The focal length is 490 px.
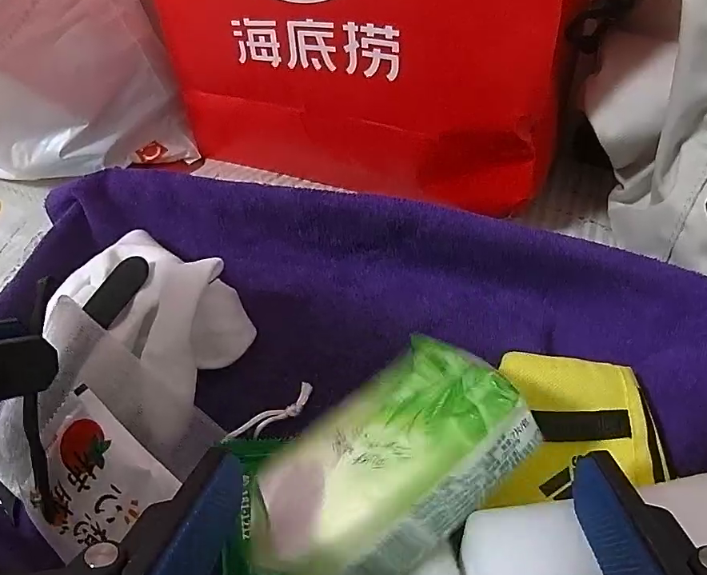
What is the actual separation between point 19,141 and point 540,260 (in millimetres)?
333

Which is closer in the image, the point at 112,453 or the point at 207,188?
the point at 112,453

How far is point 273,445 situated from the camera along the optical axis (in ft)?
0.565

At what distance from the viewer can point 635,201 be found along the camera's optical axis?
0.749 feet

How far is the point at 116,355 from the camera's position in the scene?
6.98 inches

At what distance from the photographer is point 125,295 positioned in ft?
0.645

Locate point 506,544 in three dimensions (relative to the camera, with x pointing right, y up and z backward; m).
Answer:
(0.033, -0.057, -0.095)

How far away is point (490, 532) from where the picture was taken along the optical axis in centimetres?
9.8

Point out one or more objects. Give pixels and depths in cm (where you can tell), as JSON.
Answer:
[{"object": "yellow pouch", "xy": [582, 411], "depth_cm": 15.0}, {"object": "green tissue pack", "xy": [439, 420]}]

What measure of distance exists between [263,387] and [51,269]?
0.447ft

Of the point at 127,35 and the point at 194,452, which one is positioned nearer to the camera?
the point at 194,452

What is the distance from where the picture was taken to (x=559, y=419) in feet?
0.493

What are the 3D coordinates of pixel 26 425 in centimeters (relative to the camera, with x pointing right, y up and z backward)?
(-12.4, -4.8, -14.9)

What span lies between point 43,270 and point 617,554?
26.7cm

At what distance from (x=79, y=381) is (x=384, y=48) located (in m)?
0.190

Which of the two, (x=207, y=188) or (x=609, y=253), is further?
(x=207, y=188)

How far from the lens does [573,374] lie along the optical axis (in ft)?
0.518

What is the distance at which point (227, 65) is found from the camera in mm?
249
